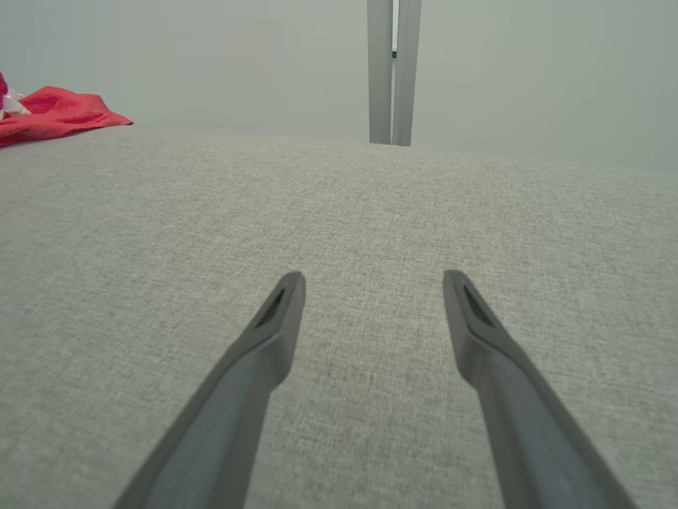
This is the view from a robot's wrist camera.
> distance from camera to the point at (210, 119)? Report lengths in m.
about 0.705 meters
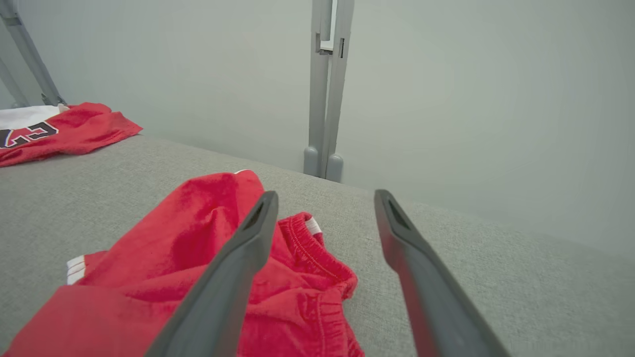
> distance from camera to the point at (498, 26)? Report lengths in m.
about 0.378 meters
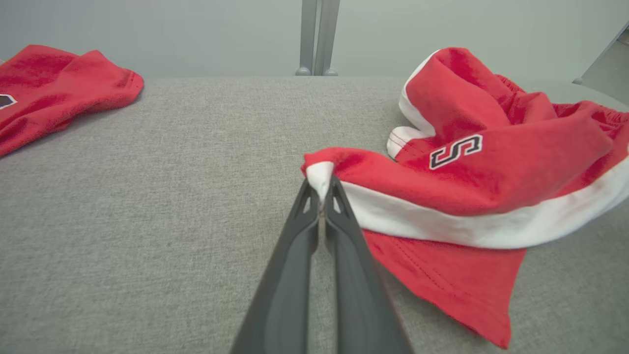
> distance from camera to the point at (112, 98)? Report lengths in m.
about 0.208 meters
